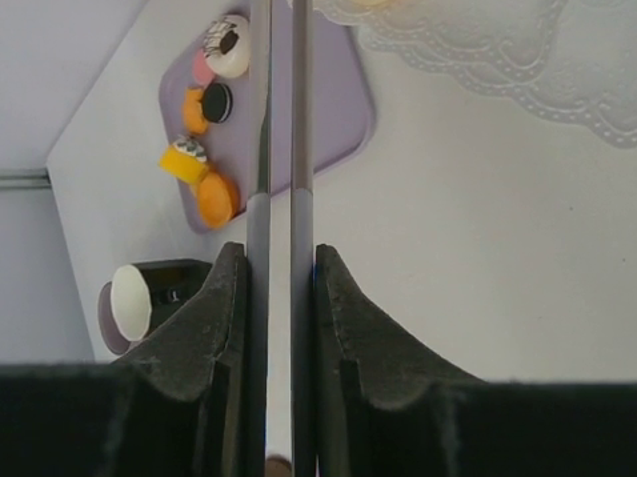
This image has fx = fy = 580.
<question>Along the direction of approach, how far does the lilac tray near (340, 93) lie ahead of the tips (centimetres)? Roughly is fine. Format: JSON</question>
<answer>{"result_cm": 32}</answer>
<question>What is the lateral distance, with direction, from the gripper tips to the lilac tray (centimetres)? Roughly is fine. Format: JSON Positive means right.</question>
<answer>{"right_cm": 5}</answer>
